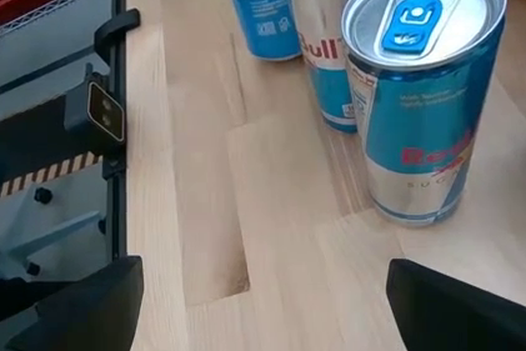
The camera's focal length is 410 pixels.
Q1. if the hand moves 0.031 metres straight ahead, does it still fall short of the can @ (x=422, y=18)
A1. yes

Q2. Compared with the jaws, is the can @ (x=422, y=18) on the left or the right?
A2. right

